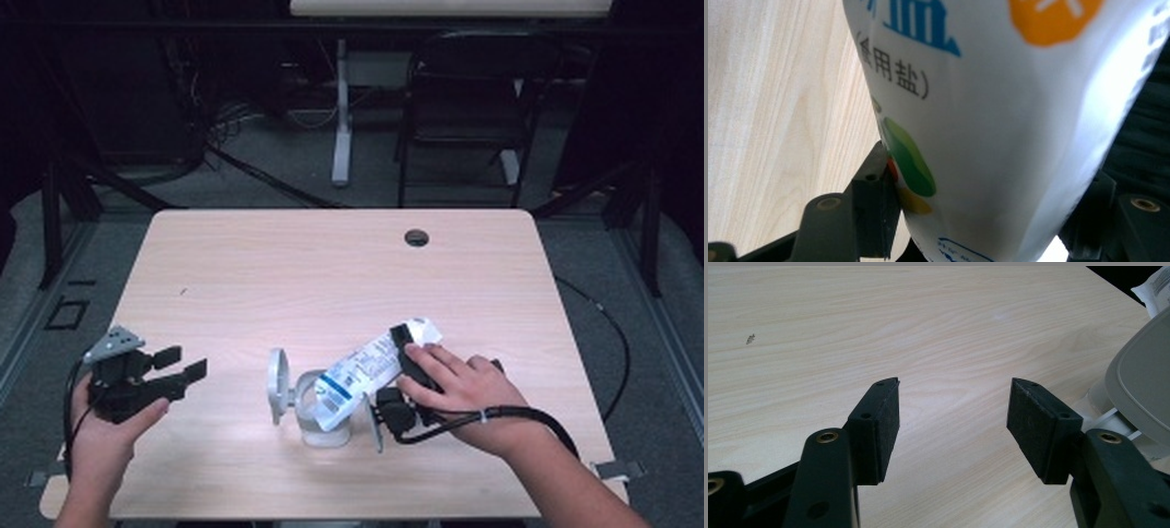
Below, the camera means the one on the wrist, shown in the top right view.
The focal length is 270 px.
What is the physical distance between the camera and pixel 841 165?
25.9cm

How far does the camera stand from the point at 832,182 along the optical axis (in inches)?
9.93

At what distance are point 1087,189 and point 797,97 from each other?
0.182 meters

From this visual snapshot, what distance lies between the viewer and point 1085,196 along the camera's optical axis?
74 mm

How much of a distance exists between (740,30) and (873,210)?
13.0 centimetres

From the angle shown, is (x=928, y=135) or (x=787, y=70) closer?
(x=928, y=135)

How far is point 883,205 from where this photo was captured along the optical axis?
0.250 feet

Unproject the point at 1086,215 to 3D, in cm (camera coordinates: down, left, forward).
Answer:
(2.4, -4.2, 7.5)

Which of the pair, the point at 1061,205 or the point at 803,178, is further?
the point at 803,178

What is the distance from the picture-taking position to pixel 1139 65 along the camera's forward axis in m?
0.045

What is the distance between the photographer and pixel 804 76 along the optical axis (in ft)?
0.615

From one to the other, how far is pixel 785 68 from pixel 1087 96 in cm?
17.9

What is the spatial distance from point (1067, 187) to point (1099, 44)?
0.108ft

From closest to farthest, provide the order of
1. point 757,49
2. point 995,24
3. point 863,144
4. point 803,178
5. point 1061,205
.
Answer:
point 995,24
point 1061,205
point 757,49
point 803,178
point 863,144

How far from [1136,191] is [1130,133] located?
37.0 centimetres

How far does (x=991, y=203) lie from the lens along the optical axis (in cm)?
6.2

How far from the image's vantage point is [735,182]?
0.165 meters

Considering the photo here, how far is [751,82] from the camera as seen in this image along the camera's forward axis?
156 mm

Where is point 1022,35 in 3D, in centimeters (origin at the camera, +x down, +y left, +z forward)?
(-1.4, -1.2, 4.1)

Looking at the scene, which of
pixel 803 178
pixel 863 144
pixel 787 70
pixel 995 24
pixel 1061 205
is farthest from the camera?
pixel 863 144

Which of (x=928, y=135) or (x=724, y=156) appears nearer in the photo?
(x=928, y=135)

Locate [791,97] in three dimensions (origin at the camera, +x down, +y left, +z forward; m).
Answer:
(-0.022, 0.098, 0.184)

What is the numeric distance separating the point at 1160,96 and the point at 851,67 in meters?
1.940
